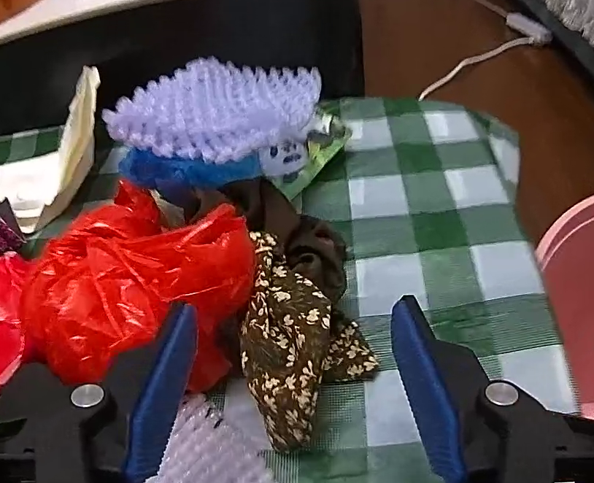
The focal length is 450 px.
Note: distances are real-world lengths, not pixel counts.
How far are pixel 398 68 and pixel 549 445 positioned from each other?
99.7 centimetres

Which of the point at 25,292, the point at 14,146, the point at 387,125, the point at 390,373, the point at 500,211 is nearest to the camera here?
the point at 25,292

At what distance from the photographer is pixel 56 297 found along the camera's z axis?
14.4 cm

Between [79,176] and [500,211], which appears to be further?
[79,176]

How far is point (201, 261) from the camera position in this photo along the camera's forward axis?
13.9cm

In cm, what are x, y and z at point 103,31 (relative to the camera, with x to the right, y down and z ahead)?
(-13.9, -14.7, 27.3)

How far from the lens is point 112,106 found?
1.056ft

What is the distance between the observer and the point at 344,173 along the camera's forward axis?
26.1 cm

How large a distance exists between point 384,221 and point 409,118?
0.097 meters

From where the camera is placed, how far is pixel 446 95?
0.850 meters

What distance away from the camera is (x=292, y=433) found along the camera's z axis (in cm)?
14.0

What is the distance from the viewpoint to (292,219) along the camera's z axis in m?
0.193

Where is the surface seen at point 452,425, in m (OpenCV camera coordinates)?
(0.028, 0.034, 0.074)

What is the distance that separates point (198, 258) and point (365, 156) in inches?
6.30

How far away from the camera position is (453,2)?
47.64 inches

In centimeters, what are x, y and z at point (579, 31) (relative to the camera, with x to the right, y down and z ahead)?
(61.3, -43.4, 74.4)

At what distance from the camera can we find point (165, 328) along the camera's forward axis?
0.104m

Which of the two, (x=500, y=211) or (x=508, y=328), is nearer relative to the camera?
(x=508, y=328)

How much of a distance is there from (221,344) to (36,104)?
0.293 meters

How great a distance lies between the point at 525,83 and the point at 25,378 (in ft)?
3.334

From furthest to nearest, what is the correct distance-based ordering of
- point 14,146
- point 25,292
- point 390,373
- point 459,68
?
point 459,68 > point 14,146 > point 390,373 > point 25,292

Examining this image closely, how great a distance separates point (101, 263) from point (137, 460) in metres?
0.101

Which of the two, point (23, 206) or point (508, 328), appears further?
point (23, 206)
